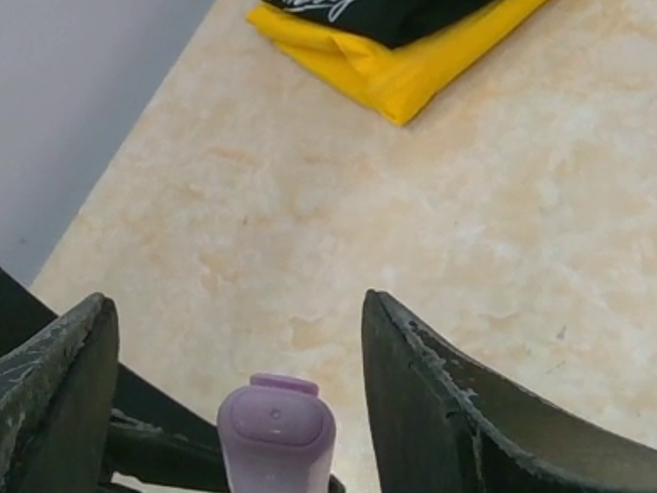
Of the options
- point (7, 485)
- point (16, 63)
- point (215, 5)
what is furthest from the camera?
point (215, 5)

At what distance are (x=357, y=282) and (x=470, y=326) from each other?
3.88 inches

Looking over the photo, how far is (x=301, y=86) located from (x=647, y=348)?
39.4 centimetres

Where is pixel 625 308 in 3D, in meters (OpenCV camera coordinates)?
(0.194, 0.040, 0.503)

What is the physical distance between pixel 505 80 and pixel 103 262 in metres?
0.413

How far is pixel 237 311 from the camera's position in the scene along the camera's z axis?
622 mm

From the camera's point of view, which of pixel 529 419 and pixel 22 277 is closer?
pixel 529 419

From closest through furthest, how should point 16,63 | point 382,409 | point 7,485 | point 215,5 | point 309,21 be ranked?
point 7,485, point 382,409, point 309,21, point 16,63, point 215,5

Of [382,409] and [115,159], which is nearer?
[382,409]

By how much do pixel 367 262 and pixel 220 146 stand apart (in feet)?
0.724

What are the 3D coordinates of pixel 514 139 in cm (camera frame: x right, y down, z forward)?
(14.7, -8.6, 59.6)

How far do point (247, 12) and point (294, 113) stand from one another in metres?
0.180

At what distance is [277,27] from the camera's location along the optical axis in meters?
0.704

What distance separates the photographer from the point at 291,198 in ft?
2.151

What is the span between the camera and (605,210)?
539mm

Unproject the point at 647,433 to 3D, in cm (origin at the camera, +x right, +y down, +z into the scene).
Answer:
(19.0, 11.1, 46.3)

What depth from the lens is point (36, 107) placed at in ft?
2.446

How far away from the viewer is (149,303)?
2.177 ft

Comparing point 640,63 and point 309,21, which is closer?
point 640,63

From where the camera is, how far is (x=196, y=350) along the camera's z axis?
62.0 cm

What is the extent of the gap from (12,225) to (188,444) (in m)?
0.650

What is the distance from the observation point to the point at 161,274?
67.4 cm

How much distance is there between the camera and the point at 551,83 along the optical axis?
607 millimetres
